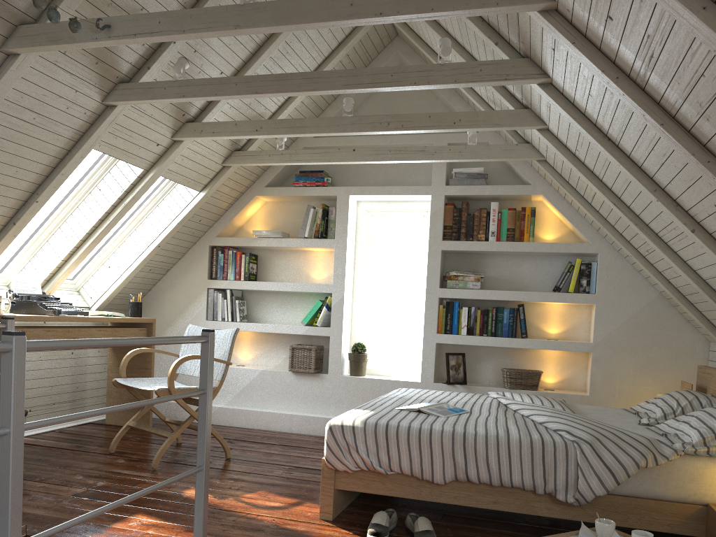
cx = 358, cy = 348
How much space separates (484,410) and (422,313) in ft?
5.63

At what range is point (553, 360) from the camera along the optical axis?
14.2ft

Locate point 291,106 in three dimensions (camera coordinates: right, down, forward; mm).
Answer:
(-441, -1613, 4102)

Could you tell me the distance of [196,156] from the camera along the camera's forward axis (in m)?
3.91

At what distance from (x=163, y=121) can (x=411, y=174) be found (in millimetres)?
1863

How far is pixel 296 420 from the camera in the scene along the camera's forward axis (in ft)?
15.0

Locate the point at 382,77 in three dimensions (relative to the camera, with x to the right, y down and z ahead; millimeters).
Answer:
(106, -1157, 2630)

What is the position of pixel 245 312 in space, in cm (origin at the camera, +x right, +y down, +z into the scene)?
(-89, -28, 490)

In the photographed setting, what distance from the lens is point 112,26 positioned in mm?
2295

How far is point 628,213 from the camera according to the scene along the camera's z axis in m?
2.98

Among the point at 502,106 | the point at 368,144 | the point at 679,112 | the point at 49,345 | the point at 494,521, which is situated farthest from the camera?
the point at 368,144

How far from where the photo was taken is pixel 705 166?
1.81m

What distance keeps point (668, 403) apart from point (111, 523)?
2658 millimetres

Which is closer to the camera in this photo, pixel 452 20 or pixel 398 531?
pixel 398 531

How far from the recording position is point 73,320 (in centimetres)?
366

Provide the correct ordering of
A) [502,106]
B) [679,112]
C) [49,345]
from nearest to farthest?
[49,345] → [679,112] → [502,106]

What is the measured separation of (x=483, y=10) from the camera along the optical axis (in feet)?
6.36

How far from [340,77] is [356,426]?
1514 millimetres

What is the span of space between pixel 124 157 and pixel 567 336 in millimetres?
3064

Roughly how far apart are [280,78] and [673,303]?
2.74 meters

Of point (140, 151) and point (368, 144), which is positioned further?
point (368, 144)

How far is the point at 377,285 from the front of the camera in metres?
4.82

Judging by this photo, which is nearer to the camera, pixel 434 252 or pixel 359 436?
pixel 359 436
